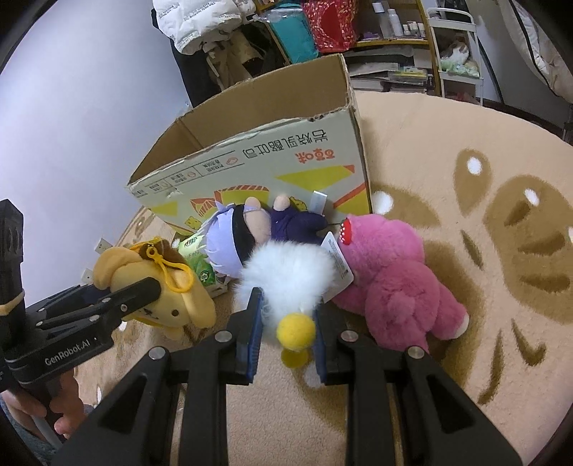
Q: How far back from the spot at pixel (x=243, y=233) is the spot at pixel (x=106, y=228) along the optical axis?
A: By about 766 mm.
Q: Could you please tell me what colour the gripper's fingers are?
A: The gripper's fingers are black.
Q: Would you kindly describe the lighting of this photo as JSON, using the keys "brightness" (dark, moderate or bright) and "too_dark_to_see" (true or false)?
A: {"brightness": "bright", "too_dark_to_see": false}
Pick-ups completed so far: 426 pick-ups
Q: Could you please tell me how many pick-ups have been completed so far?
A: 426 pick-ups
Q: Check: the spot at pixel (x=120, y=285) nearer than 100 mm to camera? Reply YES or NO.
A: NO
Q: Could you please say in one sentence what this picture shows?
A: A black gripper reaches towards a pile of plush toys lying in front of a tipped box on a brown and beige patterned rug, with cluttered shelves behind.
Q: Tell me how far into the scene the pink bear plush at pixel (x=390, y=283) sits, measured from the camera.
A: Maybe 118 mm.
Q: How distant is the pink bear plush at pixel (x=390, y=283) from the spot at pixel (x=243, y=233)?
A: It's about 112 mm.
